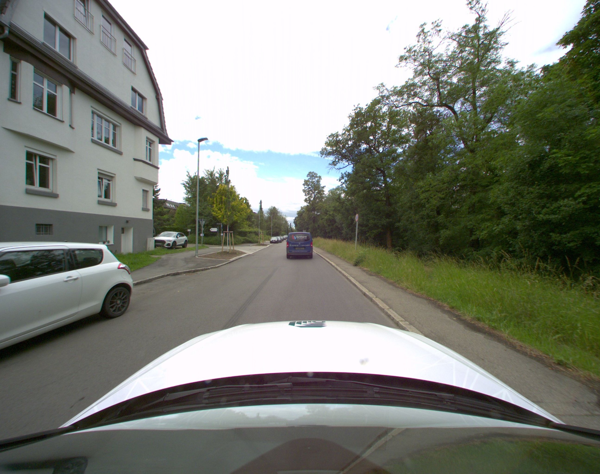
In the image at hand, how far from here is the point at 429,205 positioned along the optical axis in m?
14.8

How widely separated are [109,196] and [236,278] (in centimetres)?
1107

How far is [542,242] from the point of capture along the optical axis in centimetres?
887

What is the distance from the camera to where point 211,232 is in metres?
32.0

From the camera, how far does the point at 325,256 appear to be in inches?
695

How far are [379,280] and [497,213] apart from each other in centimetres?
1151

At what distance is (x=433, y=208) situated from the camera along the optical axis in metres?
14.8

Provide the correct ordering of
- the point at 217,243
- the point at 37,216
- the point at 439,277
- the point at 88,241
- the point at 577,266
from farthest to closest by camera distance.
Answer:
the point at 217,243 → the point at 88,241 → the point at 37,216 → the point at 577,266 → the point at 439,277

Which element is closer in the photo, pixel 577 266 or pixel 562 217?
pixel 562 217

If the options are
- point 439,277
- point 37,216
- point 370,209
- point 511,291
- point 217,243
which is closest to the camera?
point 511,291

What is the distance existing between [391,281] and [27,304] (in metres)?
8.16

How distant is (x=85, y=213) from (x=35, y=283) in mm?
11519

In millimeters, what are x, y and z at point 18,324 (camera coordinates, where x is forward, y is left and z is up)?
(2861, 3644, -1115)

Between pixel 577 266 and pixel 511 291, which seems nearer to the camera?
pixel 511 291

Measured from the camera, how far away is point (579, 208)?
6.98 meters

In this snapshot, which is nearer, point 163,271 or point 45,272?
point 45,272

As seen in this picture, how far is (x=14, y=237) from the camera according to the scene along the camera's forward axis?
29.8 ft

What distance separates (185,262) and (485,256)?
57.7ft

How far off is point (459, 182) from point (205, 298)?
16203mm

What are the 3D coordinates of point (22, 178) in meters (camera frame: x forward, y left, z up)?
(9.40, 11.81, 2.37)

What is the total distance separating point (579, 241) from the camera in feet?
26.8

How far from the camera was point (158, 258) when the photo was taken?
51.2ft

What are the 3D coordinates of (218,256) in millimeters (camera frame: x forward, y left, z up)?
(17802, 6818, -1660)
